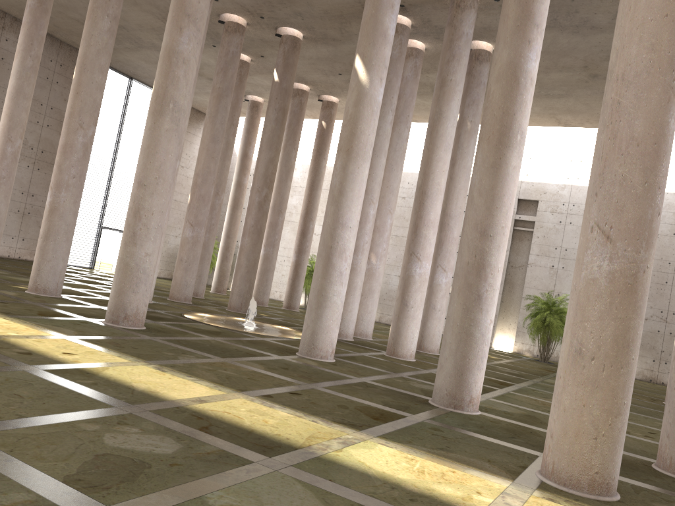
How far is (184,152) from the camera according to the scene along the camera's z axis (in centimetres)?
3531

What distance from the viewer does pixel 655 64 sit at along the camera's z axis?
6409 mm

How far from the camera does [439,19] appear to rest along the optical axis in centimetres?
1851

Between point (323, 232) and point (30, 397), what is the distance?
25.6 feet

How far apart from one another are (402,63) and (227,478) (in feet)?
54.3

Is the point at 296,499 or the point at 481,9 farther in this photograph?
the point at 481,9

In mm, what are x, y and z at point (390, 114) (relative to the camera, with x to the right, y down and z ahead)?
(1704, -4434, 18767)

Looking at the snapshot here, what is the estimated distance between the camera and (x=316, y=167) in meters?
28.2

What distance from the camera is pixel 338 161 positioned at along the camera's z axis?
1299 centimetres

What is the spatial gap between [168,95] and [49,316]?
16.7 feet

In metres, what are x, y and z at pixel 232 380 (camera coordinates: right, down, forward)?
(-1.57, 1.91, 8.74)

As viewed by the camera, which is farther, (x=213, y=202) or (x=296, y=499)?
(x=213, y=202)

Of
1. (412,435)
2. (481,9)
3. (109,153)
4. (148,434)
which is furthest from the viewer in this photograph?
(109,153)

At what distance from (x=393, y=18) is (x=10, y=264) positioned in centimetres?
1845

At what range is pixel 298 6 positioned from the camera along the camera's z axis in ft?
63.8

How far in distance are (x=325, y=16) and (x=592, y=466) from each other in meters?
17.3

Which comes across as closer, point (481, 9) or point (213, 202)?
point (481, 9)

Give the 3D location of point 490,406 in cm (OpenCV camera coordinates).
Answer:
(283, 284, 1084)

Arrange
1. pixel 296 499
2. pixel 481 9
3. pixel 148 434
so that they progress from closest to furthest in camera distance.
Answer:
pixel 296 499
pixel 148 434
pixel 481 9

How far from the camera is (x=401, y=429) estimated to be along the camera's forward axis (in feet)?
25.0

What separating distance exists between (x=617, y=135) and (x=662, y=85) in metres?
0.69

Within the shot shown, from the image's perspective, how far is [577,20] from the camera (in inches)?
670

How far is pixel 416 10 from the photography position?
1818 cm
